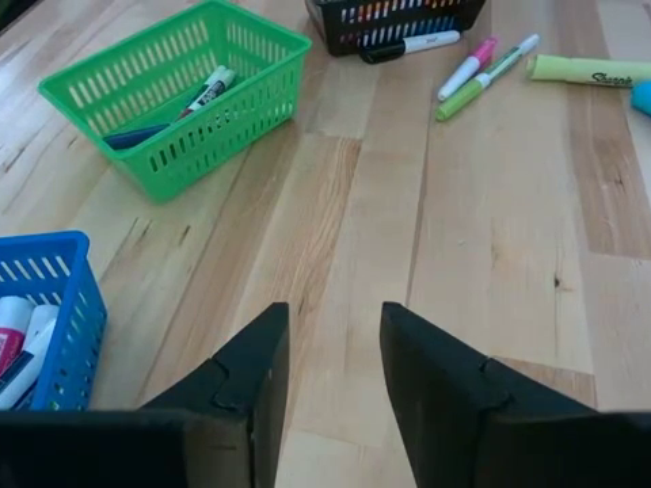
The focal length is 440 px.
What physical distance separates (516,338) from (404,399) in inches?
6.17

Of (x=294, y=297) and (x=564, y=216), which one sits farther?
(x=564, y=216)

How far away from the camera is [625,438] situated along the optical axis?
3.9 cm

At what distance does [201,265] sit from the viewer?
0.255m

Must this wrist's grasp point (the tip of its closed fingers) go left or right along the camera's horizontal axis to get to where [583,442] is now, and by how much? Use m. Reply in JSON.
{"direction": "right", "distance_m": 0.022}

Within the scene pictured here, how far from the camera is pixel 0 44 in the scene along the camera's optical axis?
16.71 inches

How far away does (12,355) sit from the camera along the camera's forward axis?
0.199m

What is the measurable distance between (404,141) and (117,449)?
300 millimetres

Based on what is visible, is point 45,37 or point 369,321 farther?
point 45,37

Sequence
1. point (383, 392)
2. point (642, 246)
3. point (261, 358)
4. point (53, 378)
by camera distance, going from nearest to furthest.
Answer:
point (261, 358), point (53, 378), point (383, 392), point (642, 246)

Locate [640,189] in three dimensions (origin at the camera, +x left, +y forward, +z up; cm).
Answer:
(-19.3, 28.0, 3.4)

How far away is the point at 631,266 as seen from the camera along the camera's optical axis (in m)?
0.247

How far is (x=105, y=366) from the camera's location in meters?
0.218

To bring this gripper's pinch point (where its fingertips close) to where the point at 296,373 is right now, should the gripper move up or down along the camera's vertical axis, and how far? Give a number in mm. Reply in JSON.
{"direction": "down", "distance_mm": 44}

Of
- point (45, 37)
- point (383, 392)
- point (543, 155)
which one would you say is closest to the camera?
point (383, 392)

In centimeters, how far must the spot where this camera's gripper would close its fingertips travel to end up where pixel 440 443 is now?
4.1

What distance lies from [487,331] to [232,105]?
0.651 feet

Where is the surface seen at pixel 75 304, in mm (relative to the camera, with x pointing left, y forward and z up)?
(111, 186, -27)

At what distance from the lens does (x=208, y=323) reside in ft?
0.762

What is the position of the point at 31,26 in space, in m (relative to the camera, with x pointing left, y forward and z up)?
(0.311, 0.443, 0.231)

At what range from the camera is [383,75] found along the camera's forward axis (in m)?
0.362

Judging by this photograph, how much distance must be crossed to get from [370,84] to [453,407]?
324 millimetres

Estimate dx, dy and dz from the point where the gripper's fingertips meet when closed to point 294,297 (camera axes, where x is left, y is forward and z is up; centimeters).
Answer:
(2.0, 13.1, -0.9)

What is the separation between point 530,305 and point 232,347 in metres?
0.200

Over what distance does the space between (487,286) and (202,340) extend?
0.507ft

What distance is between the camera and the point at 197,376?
6.6 cm

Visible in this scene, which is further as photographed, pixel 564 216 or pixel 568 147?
pixel 568 147
